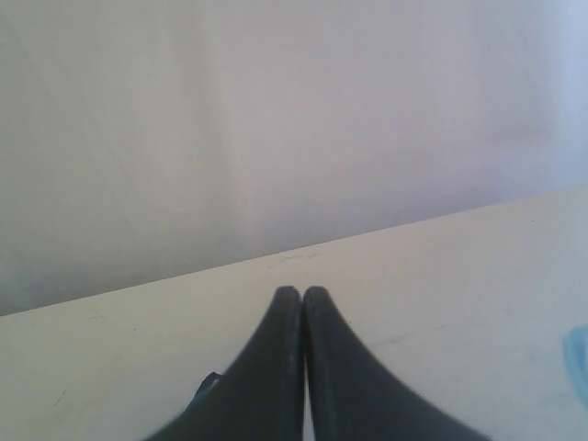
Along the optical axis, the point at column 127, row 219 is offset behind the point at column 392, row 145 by 13.7 cm.
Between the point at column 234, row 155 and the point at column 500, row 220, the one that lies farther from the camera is the point at column 234, row 155.
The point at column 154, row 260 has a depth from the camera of 90.3 cm.
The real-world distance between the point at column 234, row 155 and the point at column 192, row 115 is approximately 9.6 cm.
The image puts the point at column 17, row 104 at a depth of 80.4 cm.
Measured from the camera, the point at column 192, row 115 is 76.0 cm away.
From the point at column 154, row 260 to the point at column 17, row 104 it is 37.0 cm.
